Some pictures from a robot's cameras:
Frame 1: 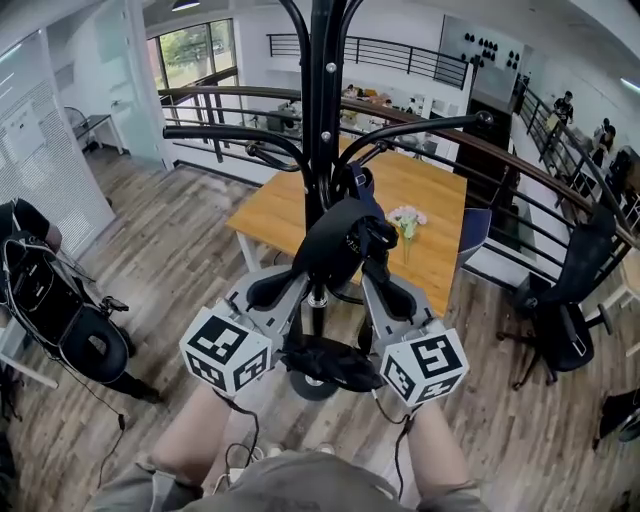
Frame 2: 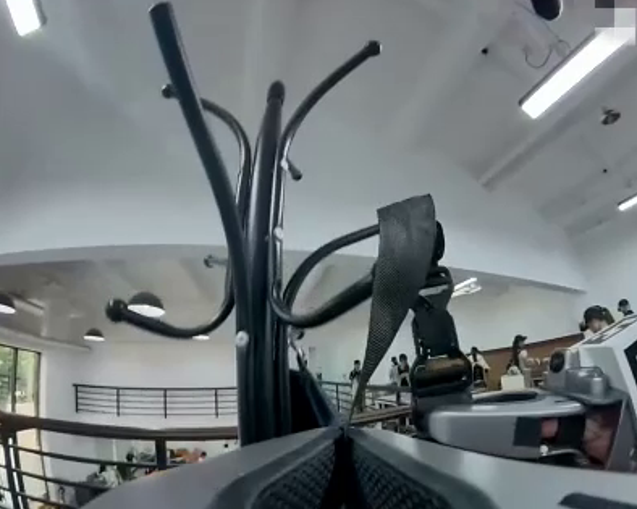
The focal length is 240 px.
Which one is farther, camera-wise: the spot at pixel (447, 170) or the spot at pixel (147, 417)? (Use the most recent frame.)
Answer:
spot at pixel (147, 417)
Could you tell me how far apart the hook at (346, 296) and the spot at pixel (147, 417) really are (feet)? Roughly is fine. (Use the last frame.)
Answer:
25
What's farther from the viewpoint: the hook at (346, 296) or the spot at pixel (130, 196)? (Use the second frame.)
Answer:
spot at pixel (130, 196)
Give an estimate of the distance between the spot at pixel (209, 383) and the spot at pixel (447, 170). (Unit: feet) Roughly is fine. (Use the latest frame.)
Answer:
22
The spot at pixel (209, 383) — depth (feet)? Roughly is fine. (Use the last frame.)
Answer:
18
